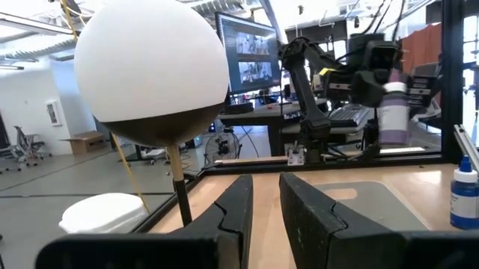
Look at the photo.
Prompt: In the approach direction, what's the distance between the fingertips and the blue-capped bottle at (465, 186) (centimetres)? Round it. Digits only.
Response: 22

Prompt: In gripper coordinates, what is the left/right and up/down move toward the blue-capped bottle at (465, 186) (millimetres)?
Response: right by 329, down by 139

